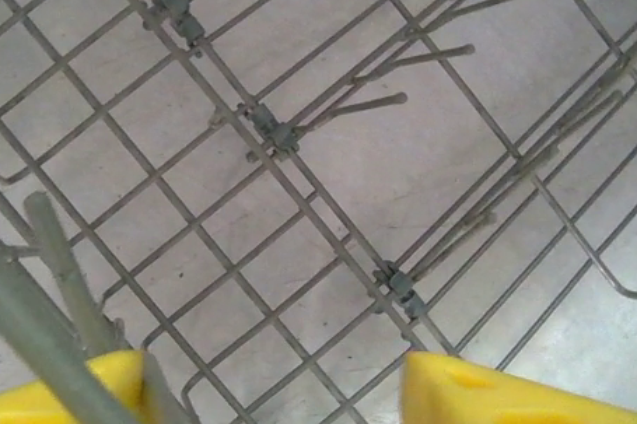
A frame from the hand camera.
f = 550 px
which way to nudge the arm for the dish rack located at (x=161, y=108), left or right Left
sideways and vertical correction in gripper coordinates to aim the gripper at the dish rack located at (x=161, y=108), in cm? Left by 6.2 cm, down by 2.9 cm
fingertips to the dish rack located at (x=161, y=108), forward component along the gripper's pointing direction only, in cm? 22.4 cm
